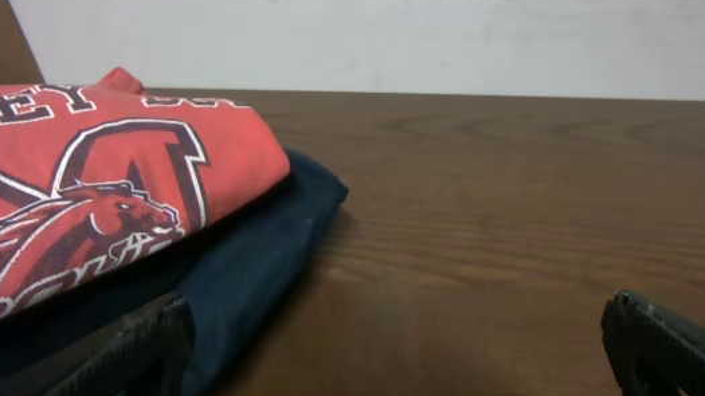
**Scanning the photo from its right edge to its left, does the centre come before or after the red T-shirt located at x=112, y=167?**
before

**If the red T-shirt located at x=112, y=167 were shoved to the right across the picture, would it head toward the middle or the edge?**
the middle

